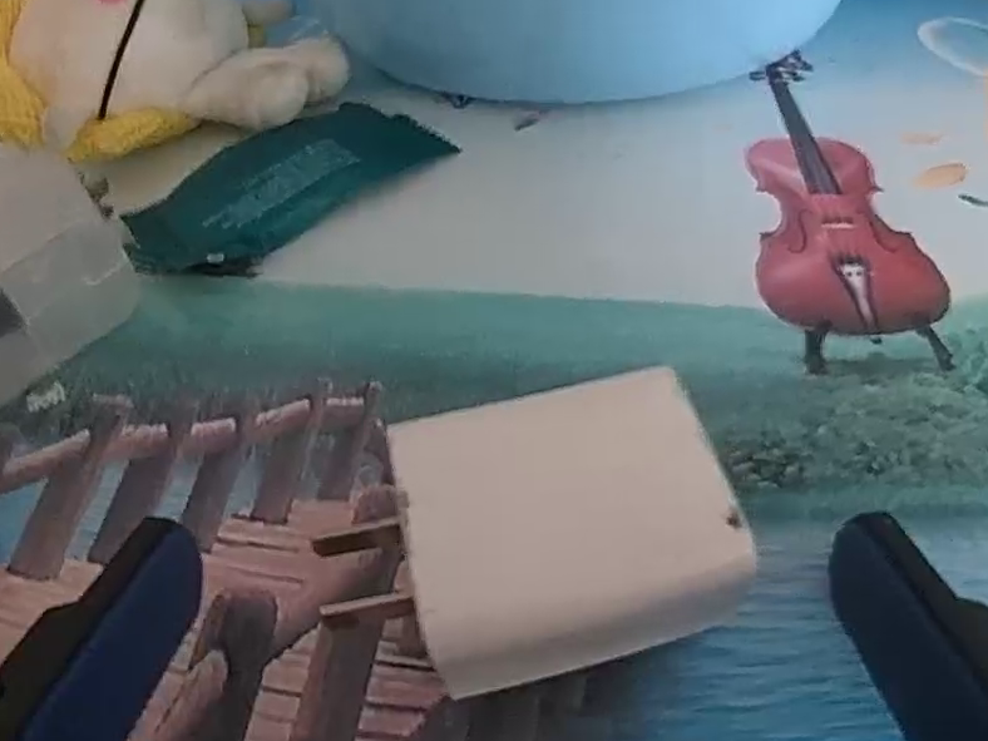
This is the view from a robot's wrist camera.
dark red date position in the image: not in this picture
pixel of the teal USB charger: teal USB charger not visible
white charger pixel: 574,530
